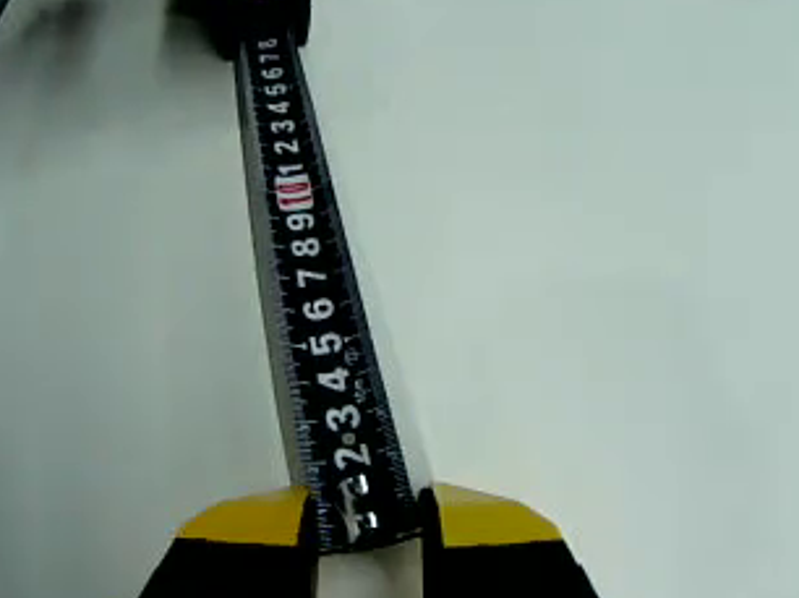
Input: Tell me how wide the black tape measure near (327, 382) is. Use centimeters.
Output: 2.5
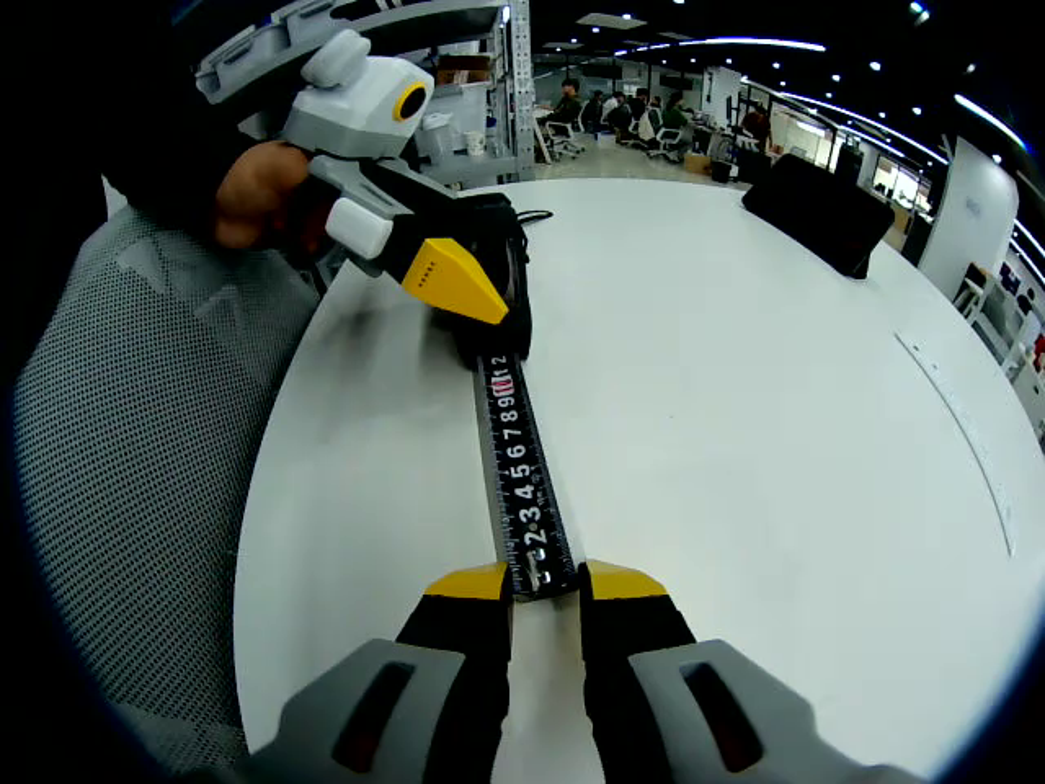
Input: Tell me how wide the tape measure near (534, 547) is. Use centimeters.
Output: 2.3
